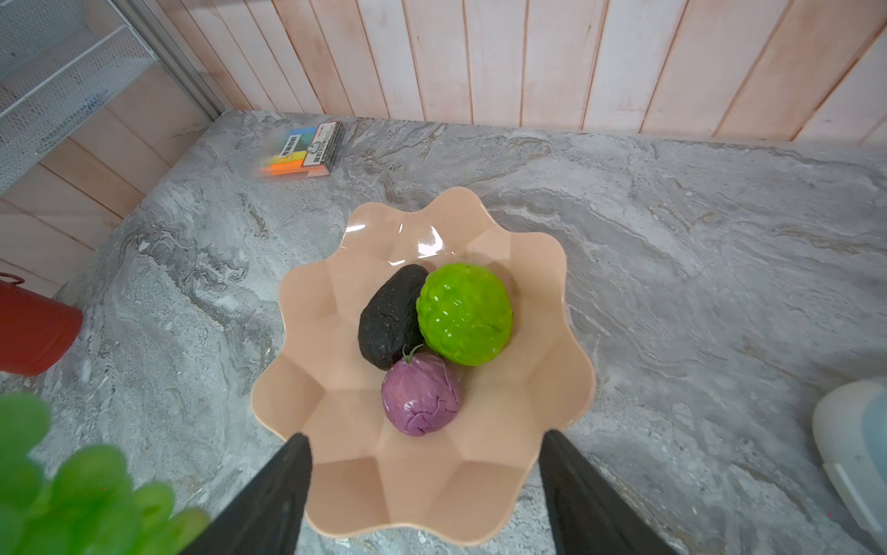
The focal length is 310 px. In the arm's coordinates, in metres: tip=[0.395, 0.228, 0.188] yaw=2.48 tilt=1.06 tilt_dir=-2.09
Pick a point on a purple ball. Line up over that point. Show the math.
Purple ball: at (420, 386)
Spot straight below the gripper: (476, 472)
Offset right in the image: about -0.034 m
Offset up in the image: about 0.048 m
Image right, in the arm's axes = (cos(yaw), sin(yaw)) = (cos(2.48), sin(2.48)) = (-0.789, 0.614)
Image up, in the arm's axes = (-sin(yaw), cos(yaw)) = (-0.614, -0.789)
Move = offset right * image right + offset up * image up = -0.034 * (-0.789, 0.614) + 0.048 * (-0.614, -0.789) = (-0.003, -0.059) m
New position = tip + move = (0.395, 0.228) + (-0.003, -0.059) = (0.392, 0.169) m
Distance to move = sqrt((-0.003)^2 + (-0.059)^2) = 0.059 m
Lined up already (within 0.02 m)? 0.059 >= 0.02, so no
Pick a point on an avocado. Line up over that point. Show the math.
Avocado: at (389, 334)
Spot straight below the gripper: (476, 472)
Offset right in the image: about -0.062 m
Offset up in the image: about 0.089 m
Image right, in the arm's axes = (cos(yaw), sin(yaw)) = (cos(2.48), sin(2.48)) = (-0.789, 0.614)
Image up, in the arm's axes = (-sin(yaw), cos(yaw)) = (-0.614, -0.789)
Move = offset right * image right + offset up * image up = -0.062 * (-0.789, 0.614) + 0.089 * (-0.614, -0.789) = (-0.006, -0.108) m
New position = tip + move = (0.395, 0.228) + (-0.006, -0.108) = (0.389, 0.120) m
Distance to move = sqrt((-0.006)^2 + (-0.108)^2) = 0.108 m
Lined up already (within 0.02 m)? 0.108 >= 0.02, so no
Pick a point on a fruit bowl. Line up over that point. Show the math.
Fruit bowl: at (441, 482)
Spot straight below the gripper: (476, 472)
Offset right in the image: about -0.024 m
Offset up in the image: about -0.005 m
Image right, in the arm's axes = (cos(yaw), sin(yaw)) = (cos(2.48), sin(2.48)) = (-0.789, 0.614)
Image up, in the arm's axes = (-sin(yaw), cos(yaw)) = (-0.614, -0.789)
Move = offset right * image right + offset up * image up = -0.024 * (-0.789, 0.614) + (-0.005) * (-0.614, -0.789) = (0.022, -0.011) m
New position = tip + move = (0.395, 0.228) + (0.022, -0.011) = (0.417, 0.217) m
Distance to move = sqrt(0.022^2 + (-0.011)^2) = 0.025 m
Lined up already (within 0.02 m)? 0.025 >= 0.02, so no
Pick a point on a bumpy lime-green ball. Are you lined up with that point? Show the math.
Bumpy lime-green ball: at (463, 305)
Spot straight below the gripper: (476, 472)
Offset right in the image: about 0.002 m
Offset up in the image: about 0.093 m
Image right, in the arm's axes = (cos(yaw), sin(yaw)) = (cos(2.48), sin(2.48)) = (-0.789, 0.614)
Image up, in the arm's axes = (-sin(yaw), cos(yaw)) = (-0.614, -0.789)
Move = offset right * image right + offset up * image up = 0.002 * (-0.789, 0.614) + 0.093 * (-0.614, -0.789) = (-0.059, -0.072) m
New position = tip + move = (0.395, 0.228) + (-0.059, -0.072) = (0.336, 0.156) m
Distance to move = sqrt((-0.059)^2 + (-0.072)^2) = 0.093 m
Lined up (within 0.02 m)? 0.093 >= 0.02, so no
